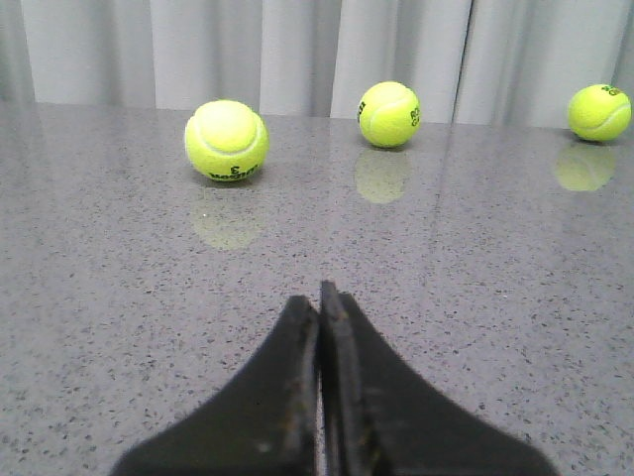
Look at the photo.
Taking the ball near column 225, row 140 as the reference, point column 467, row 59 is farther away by 0.240m.
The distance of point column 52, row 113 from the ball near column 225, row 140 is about 0.346m.
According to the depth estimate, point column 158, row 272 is 0.282m from the camera.
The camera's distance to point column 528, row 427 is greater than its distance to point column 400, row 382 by 0.112m.
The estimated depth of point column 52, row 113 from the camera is 0.600m.
